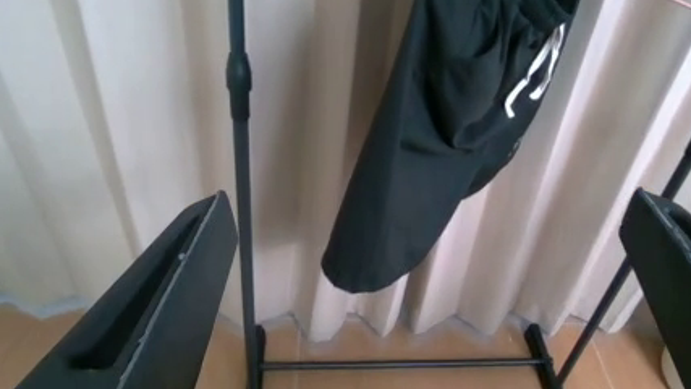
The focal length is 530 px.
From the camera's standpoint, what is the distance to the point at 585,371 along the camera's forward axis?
4.469 feet

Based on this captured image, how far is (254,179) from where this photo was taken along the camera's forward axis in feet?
3.627

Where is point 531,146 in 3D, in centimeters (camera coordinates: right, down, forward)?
(37.7, -9.7, 104.7)

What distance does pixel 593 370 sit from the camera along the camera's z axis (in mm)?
1368

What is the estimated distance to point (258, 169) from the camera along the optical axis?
1.091m

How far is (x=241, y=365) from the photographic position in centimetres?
134.0

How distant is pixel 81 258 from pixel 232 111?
73.7 centimetres

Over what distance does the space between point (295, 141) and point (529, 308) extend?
0.827 m

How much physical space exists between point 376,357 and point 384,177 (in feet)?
2.834

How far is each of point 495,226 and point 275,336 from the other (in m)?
0.646

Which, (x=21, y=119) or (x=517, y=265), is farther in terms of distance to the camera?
(x=517, y=265)

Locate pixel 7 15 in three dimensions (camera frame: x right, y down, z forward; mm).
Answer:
(-530, -280, 899)

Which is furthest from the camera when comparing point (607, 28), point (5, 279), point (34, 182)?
point (5, 279)

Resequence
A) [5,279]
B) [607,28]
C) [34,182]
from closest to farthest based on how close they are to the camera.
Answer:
[607,28], [34,182], [5,279]

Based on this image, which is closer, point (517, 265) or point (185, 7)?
point (185, 7)

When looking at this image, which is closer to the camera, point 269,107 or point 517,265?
point 269,107

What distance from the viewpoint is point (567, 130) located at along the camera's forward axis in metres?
1.013

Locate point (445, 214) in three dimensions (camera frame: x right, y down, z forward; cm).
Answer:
(15.4, 3.1, 79.9)

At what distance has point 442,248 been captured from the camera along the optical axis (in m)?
1.187

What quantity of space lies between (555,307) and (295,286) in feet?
2.273

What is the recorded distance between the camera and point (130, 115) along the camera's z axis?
39.42 inches

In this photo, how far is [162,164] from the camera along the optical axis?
3.545 ft

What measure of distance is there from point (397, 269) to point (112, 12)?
60.6 centimetres
